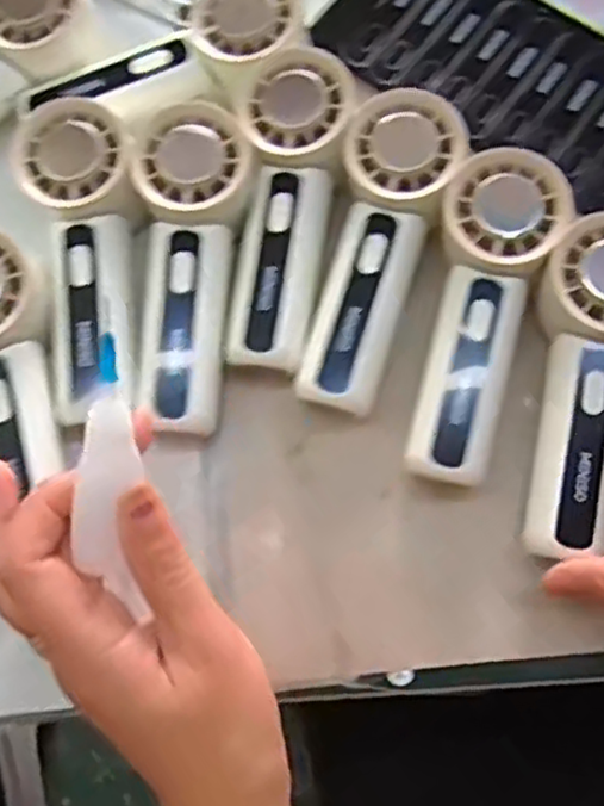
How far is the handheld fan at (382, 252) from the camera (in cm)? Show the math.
Edge pixels: (425, 92), (309, 402)
True size ~ 16.2 cm
Size in pixels = sqrt((425 - 309)**2 + (402 - 92)**2) = 331 px
Focal length ~ 830 px
Distance from the camera = focal length * true size / size in pixels = 830 * 16.2 / 331 = 40.6 cm
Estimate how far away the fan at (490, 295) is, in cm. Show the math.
Edge pixels: (528, 149), (417, 474)
True size ~ 16.3 cm
Size in pixels = sqrt((528 - 417)**2 + (474 - 149)**2) = 343 px
Distance from the camera = focal length * true size / size in pixels = 830 * 16.3 / 343 = 39.4 cm
